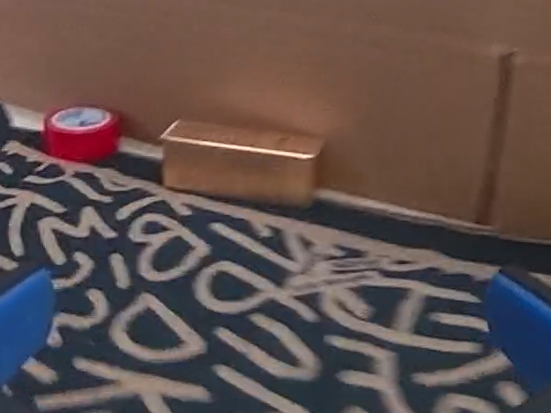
Which half of the frame is the better place to drop a tool that must not touch the tape roll at pixel (x=80, y=132), left or right? Answer: Right
Would the tape roll at pixel (x=80, y=132) mostly fit inside a crop of the image's left half? Answer: Yes
